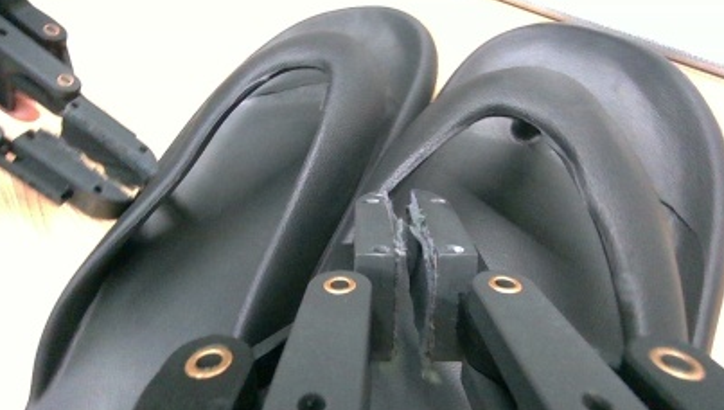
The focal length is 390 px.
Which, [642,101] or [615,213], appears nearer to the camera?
[615,213]

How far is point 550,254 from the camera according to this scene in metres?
0.132

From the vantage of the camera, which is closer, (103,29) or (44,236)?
(44,236)

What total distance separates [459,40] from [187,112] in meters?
0.163

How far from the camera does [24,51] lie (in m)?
0.152

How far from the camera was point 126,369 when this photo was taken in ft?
0.477

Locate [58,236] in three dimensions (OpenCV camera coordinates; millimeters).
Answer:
(-166, 17, 214)

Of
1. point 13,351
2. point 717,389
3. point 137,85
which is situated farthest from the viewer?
point 137,85

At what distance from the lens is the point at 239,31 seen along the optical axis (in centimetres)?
26.1

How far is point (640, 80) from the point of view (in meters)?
0.160

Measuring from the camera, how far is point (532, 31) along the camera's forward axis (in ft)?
0.591

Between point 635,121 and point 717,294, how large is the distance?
0.073 meters

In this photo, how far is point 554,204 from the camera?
145 millimetres

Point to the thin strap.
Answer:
[423, 137]

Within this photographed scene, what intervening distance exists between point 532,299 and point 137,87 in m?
0.280

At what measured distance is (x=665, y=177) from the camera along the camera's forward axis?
0.462 ft

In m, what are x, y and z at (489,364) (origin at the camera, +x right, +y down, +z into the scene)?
(0.021, 0.026, 0.064)

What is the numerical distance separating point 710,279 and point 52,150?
0.228 m
